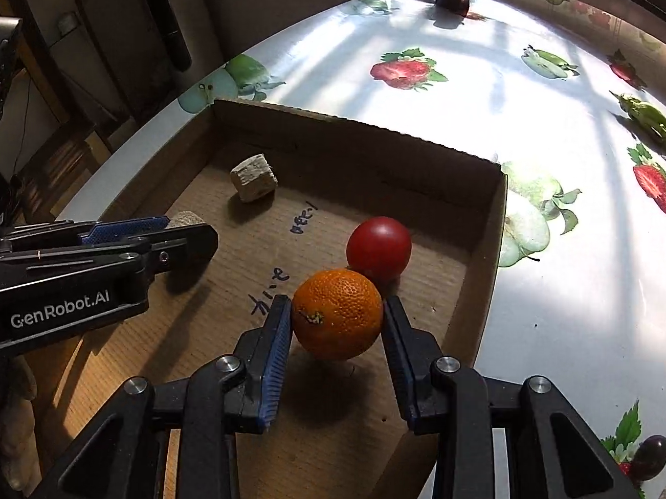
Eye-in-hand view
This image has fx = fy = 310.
**How far is the beige chunk at (251, 177) from the orange at (337, 306), in centimetres? Reply in plain English.**
The distance is about 10.3cm.

**How far does the orange at (337, 306) lie from the point of view of this shot, in centimetres? Reply in plain English.**
I'd say 10.4cm.

**Planning a pinch grasp: is the beige chunk at (251, 177) narrower than the 6cm finger gap? Reply YES or NO.**
YES

**Estimate the orange at (337, 306)'s real width, not how big it looks in the image. [centimetres] Reply in plain English.**
3.2cm

